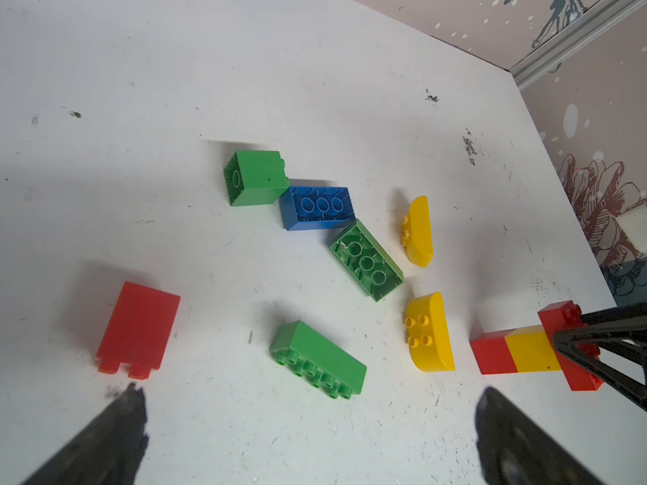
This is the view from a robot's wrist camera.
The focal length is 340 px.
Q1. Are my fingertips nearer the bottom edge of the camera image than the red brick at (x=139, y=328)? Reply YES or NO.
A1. YES.

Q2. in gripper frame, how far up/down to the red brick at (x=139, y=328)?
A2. Move 1.9 in down.

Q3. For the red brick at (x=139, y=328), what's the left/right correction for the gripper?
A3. For the red brick at (x=139, y=328): 3.6 in left.

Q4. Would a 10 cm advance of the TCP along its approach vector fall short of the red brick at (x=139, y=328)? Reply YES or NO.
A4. NO

